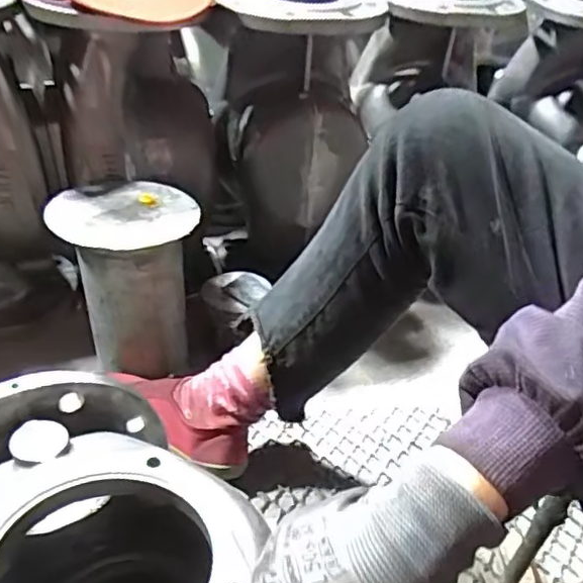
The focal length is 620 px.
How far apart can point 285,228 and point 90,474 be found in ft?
1.778

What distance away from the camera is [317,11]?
76.1 cm

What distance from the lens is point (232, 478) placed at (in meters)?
0.635

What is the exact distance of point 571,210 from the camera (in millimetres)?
459

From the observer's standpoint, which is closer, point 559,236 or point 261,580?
point 261,580

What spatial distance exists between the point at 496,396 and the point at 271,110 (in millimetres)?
649

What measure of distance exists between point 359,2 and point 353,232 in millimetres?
399

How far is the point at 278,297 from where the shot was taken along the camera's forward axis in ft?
2.000

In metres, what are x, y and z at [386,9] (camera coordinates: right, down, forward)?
(0.118, -0.323, 0.844)

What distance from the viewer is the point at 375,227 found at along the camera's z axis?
521mm

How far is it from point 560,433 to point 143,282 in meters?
0.514

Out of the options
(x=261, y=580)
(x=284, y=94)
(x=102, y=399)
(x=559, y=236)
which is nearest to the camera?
(x=261, y=580)

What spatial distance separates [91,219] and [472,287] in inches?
15.82

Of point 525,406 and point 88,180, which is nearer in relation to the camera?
point 525,406

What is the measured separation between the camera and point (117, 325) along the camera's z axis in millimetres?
721

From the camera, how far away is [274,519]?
24.18 inches

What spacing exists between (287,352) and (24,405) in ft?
0.776

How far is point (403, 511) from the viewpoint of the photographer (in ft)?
0.828

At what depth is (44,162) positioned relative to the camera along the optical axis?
0.788 meters

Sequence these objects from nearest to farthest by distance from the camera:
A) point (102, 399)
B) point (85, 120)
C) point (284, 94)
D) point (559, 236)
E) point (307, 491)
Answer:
1. point (559, 236)
2. point (102, 399)
3. point (307, 491)
4. point (85, 120)
5. point (284, 94)

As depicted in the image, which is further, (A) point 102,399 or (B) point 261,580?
(A) point 102,399

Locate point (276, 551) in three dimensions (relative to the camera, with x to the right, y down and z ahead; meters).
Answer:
(-0.007, 0.122, 0.268)

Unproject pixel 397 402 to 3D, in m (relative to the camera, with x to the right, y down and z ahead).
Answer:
(0.138, 0.149, 0.782)
